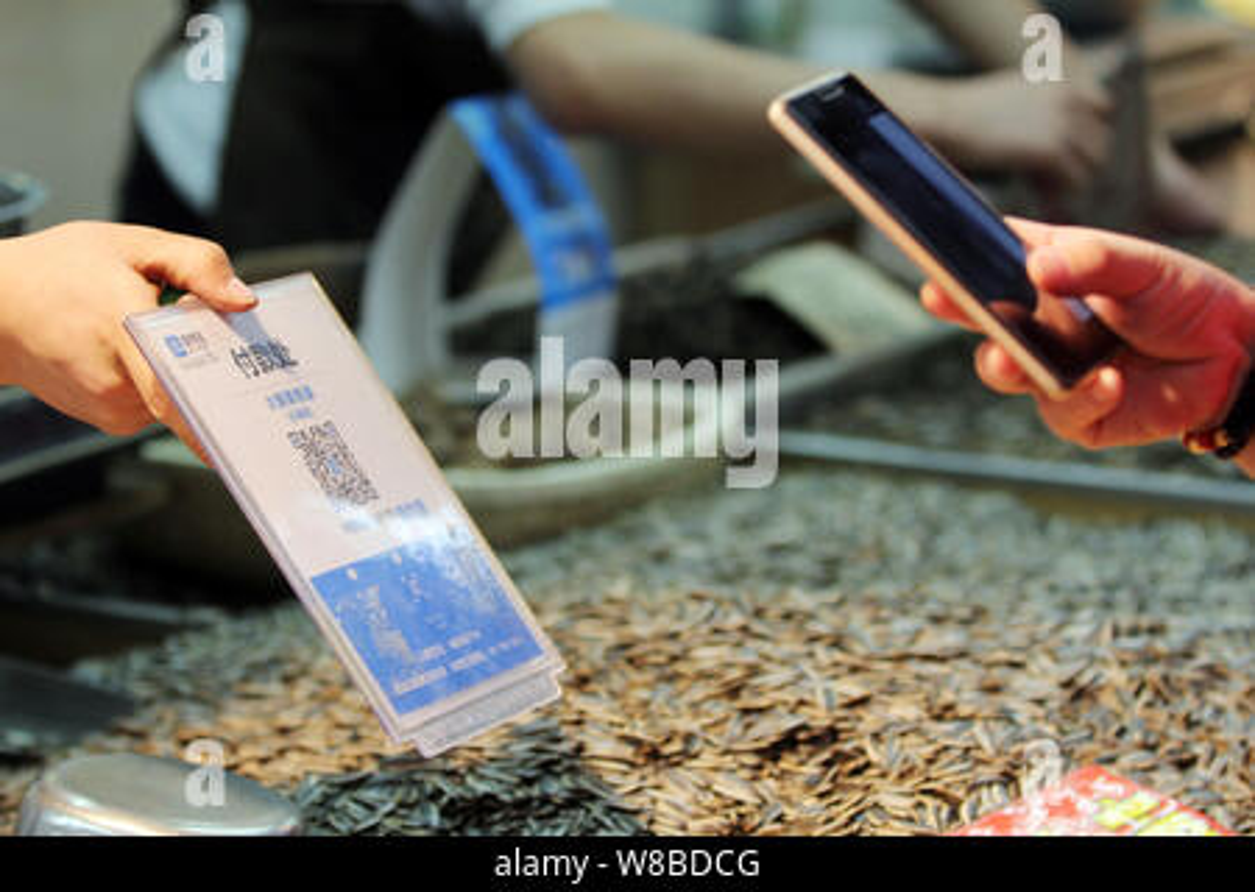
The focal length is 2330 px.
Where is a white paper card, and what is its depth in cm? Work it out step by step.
Pixel: (355, 511)
Opposite edges: (199, 305), (500, 723)
Apparent size = sqrt((500 - 199)^2 + (723 - 305)^2) = 515 px
Real size ≈ 17.6 cm
Distance = focal length * real size / apparent size = 2330 * 17.6 / 515 = 79.6 cm
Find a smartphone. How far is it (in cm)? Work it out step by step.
Pixel: (944, 229)
Opposite edges: (799, 90), (1091, 372)
Apparent size = sqrt((1091 - 799)^2 + (372 - 90)^2) = 406 px
Real size ≈ 15.9 cm
Distance = focal length * real size / apparent size = 2330 * 15.9 / 406 = 91.2 cm
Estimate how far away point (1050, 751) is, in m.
0.975
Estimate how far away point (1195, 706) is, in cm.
103.2
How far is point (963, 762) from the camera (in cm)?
96.3
